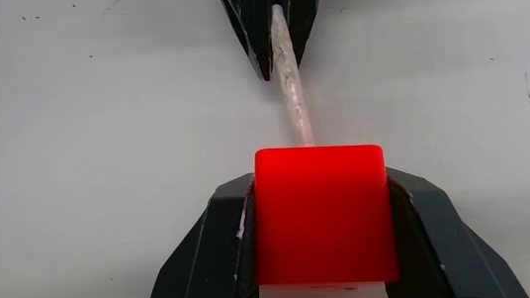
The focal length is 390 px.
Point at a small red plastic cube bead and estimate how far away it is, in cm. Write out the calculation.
Pixel: (323, 211)
Endpoints: (322, 147), (327, 285)
Size in the image = sqrt((327 - 322)^2 + (285 - 147)^2) = 138 px
True size ≈ 2.8 cm
Depth = focal length * true size / size in the image = 390 * 2.8 / 138 = 7.9 cm
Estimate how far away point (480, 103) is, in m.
0.110
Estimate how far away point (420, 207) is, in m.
0.071
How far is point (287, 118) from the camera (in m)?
0.108
